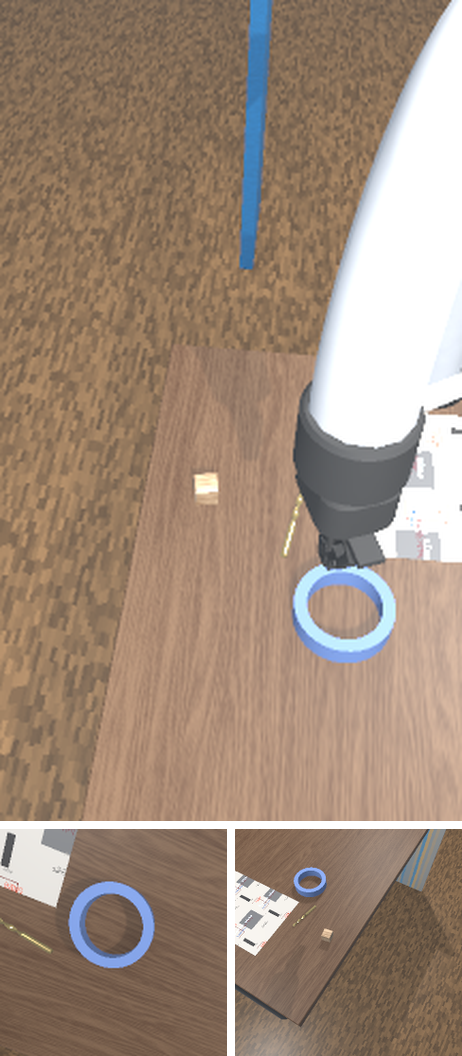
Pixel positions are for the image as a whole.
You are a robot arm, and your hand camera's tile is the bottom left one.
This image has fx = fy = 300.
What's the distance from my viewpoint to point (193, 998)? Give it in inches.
15 inches.
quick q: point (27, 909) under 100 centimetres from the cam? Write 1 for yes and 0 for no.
1
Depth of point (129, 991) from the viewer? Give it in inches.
16 inches.
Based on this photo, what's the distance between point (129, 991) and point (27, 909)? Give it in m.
0.16 metres.
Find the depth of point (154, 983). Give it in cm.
40 centimetres.
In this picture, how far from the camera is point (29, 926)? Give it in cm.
42 centimetres.
